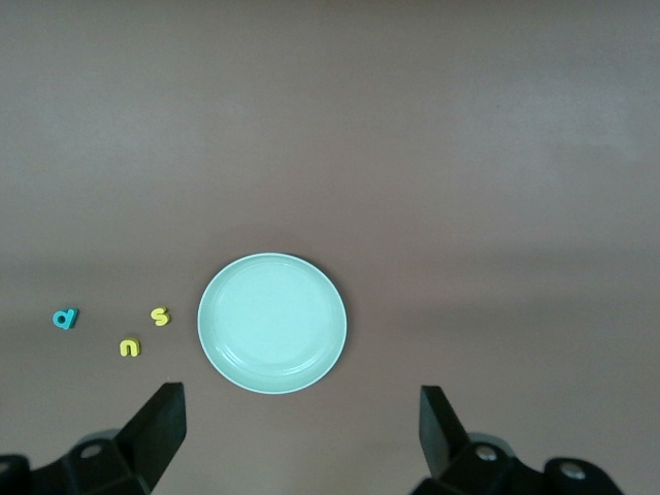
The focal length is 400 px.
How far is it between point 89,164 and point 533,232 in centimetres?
59.4

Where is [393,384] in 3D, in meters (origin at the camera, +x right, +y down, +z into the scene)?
(0.088, 0.195, 0.574)

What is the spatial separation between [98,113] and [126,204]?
4.65 inches

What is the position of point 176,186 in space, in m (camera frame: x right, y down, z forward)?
(-0.203, -0.082, 0.520)

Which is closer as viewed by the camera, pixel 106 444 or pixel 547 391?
pixel 106 444

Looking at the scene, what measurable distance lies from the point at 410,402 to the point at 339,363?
0.397 ft

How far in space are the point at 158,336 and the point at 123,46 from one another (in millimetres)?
380

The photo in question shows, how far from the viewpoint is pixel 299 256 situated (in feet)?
1.765

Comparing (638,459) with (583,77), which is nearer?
(583,77)

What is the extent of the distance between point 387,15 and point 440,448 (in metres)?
0.504

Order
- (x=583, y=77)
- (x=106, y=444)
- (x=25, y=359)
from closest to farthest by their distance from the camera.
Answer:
(x=106, y=444) < (x=583, y=77) < (x=25, y=359)

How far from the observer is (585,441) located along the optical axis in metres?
0.592

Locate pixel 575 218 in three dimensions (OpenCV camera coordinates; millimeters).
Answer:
(326, -41, 530)

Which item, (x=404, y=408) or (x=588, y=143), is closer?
(x=588, y=143)

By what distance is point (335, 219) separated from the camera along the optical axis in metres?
0.529

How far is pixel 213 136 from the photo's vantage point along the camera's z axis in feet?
1.669

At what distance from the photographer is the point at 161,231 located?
0.531m

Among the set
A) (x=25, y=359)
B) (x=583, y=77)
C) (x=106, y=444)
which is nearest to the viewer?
(x=106, y=444)

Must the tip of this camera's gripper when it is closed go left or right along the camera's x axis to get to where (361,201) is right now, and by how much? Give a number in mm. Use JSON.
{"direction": "right", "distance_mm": 49}

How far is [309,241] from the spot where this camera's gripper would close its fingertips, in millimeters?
377

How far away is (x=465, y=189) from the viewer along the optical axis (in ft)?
1.716

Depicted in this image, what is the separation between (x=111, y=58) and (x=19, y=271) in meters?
0.314

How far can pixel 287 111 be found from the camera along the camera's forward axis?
1.653 feet

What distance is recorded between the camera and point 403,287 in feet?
1.793

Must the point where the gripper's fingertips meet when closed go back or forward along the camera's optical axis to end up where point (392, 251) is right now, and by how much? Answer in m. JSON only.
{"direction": "forward", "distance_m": 0.374}

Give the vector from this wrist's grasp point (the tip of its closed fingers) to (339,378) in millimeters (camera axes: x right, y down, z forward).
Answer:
(21, 127, 408)

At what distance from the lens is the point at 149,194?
0.522m
